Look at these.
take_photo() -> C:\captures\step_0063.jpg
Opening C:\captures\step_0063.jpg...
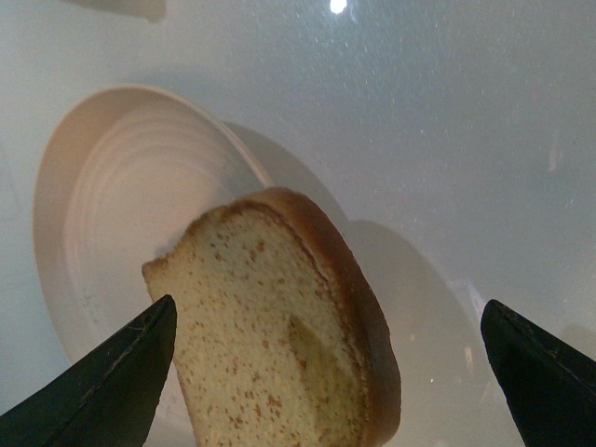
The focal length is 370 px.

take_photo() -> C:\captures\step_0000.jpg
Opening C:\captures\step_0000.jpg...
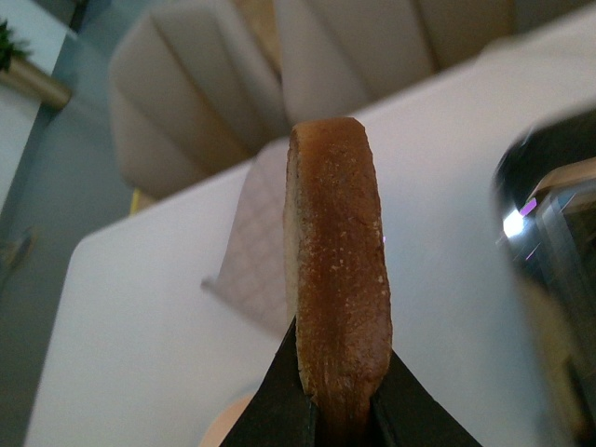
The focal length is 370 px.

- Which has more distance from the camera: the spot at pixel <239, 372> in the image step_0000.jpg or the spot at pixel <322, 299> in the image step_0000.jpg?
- I think the spot at pixel <239, 372> in the image step_0000.jpg.
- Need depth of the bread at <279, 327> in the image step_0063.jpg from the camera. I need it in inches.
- 5.3 inches, roughly.
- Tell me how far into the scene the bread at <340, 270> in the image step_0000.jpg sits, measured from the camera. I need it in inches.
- That's 2.8 inches.
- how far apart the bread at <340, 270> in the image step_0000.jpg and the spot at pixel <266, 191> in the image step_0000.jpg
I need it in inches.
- About 18.9 inches.
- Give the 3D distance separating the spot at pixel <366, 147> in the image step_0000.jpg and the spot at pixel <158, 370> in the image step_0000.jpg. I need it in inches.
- Roughly 22.8 inches in a straight line.
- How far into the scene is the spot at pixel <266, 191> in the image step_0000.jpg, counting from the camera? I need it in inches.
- It's roughly 21.4 inches from the lens.
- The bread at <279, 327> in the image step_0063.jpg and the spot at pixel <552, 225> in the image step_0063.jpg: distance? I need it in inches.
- ~4.3 inches
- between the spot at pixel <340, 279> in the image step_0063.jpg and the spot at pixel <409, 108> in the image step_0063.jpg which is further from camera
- It's the spot at pixel <409, 108> in the image step_0063.jpg.
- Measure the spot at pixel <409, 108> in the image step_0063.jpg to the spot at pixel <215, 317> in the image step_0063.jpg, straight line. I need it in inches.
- ~4.9 inches
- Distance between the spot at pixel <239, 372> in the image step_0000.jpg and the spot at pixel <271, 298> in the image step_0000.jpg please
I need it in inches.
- roughly 4.5 inches
